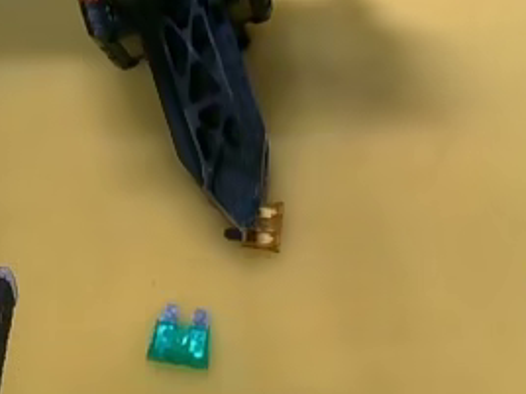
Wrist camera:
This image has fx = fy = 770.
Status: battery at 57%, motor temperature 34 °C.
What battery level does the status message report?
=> 57%
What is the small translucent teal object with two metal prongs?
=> A blade fuse
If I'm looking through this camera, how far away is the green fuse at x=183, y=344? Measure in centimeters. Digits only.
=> 22.8
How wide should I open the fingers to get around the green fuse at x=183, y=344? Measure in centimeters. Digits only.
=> 1.7
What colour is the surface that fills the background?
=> The surface is a yellowish tan.
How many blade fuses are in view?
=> There are two blade fuses in view.
